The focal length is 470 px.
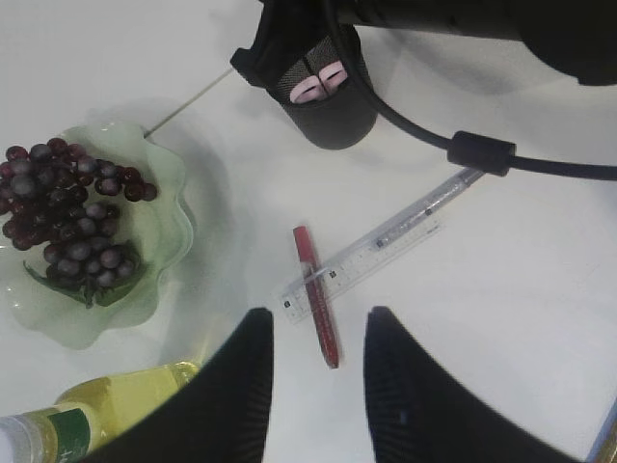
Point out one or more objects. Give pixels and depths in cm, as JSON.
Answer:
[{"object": "red pen", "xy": [317, 294], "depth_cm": 42.7}]

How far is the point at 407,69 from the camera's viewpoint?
45.6cm

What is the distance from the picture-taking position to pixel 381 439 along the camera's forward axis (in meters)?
0.10

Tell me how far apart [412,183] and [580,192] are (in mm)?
135

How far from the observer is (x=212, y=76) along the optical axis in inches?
20.38

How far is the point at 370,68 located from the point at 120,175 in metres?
0.27

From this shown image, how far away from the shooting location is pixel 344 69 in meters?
0.35

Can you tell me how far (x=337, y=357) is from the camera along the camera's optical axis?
0.42 metres

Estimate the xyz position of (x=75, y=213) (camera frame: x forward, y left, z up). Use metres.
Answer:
(0.469, 0.229, 0.002)

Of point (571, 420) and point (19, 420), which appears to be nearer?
point (19, 420)

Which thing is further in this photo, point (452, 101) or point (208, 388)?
point (452, 101)

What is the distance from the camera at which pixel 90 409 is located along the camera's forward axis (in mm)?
318

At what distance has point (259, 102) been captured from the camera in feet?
1.62

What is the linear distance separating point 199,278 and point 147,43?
0.927 ft

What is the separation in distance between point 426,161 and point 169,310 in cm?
28.9

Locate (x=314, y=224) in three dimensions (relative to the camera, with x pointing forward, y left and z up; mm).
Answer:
(451, -5, -8)

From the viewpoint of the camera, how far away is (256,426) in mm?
97

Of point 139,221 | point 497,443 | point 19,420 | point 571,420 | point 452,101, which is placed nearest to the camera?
point 497,443
